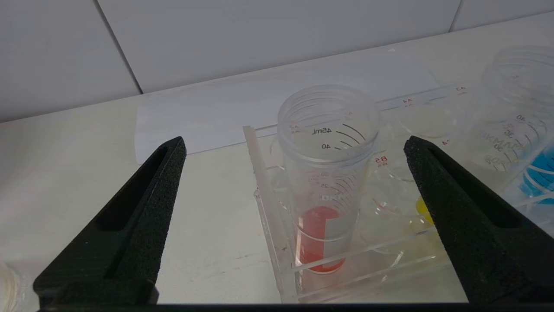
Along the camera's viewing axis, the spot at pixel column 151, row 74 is 31.1 centimeters out.
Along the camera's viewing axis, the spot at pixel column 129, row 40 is 28.1 centimeters out.
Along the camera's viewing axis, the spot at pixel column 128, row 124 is 28.6 centimeters out.
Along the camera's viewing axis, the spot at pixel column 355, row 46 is 35.1 centimeters out.
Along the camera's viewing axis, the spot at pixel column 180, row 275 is 18.1 centimeters out.
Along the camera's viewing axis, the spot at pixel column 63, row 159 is 25.8 centimeters out.
